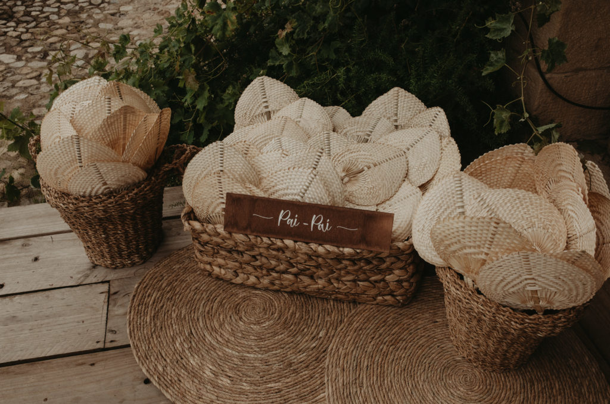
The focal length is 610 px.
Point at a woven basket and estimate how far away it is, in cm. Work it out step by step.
Location: (306, 266)
Endpoints: (195, 247), (417, 282)
Span in pixels = √((417 - 195)² + (282 - 247)²) = 225 px
Real span ≈ 42.8 cm
Distance from the camera = focal length × real span / span in pixels = 610 × 42.8 / 225 = 116.0 cm
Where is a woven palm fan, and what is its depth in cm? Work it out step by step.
Location: (535, 282)
Endpoints: (478, 277), (596, 288)
Span in pixels = √((596 - 478)² + (288 - 277)²) = 119 px
Real span ≈ 17.6 cm
Distance from the camera = focal length × real span / span in pixels = 610 × 17.6 / 119 = 90.2 cm
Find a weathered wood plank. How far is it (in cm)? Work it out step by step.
Location: (119, 310)
Endpoints: (112, 346), (124, 278)
Span in pixels = √((124 - 112)² + (346 - 278)²) = 69 px
Real span ≈ 14.0 cm
Distance from the camera = focal length × real span / span in pixels = 610 × 14.0 / 69 = 123.8 cm
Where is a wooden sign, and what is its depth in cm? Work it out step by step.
Location: (308, 221)
Endpoints: (224, 211), (390, 232)
Span in pixels = √((390 - 224)² + (232 - 211)²) = 167 px
Real span ≈ 29.8 cm
Distance from the camera = focal length × real span / span in pixels = 610 × 29.8 / 167 = 108.9 cm
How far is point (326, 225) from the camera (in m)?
1.087
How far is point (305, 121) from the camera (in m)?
1.299
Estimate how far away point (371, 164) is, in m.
1.160
